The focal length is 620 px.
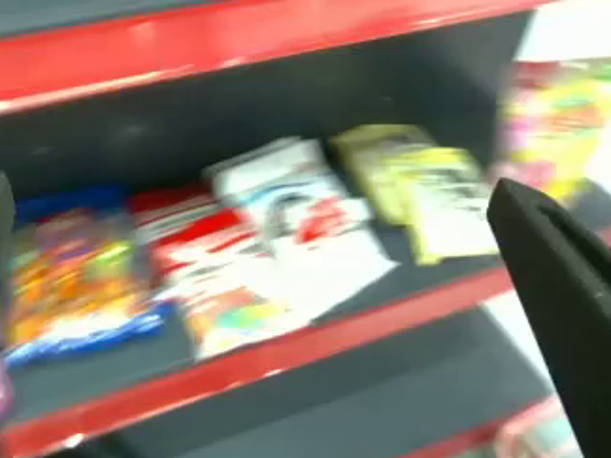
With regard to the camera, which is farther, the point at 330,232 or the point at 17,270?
the point at 330,232

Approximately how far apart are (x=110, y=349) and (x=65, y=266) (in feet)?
0.368

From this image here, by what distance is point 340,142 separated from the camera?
909 millimetres

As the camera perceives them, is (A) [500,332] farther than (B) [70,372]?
Yes

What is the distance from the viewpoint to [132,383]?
2.029 feet

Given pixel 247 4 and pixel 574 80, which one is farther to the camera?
pixel 574 80

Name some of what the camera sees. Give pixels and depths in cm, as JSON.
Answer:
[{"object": "snack bags", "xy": [264, 234], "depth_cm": 73.0}]

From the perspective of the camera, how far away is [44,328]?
0.612 m

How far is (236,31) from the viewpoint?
0.384m

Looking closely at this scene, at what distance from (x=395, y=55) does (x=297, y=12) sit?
497mm

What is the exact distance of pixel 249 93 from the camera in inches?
31.32

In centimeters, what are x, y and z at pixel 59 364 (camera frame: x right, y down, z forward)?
(-25.6, 14.4, 61.2)

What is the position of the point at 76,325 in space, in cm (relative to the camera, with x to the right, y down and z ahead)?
(-24.1, 10.3, 62.0)

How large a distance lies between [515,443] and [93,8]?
3.115 ft

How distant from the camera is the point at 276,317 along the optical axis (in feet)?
2.253

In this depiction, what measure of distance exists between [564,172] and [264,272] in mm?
411

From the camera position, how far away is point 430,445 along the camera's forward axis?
101.4 cm

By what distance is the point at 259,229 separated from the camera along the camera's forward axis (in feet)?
2.400
